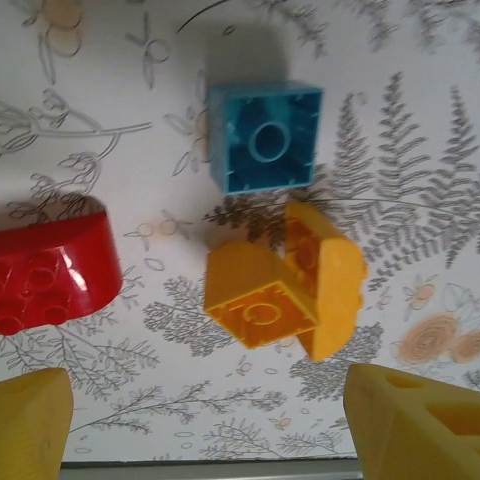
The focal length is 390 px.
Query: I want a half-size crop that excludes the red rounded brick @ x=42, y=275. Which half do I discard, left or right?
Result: left
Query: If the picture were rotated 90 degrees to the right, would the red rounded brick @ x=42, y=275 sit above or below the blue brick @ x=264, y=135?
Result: above
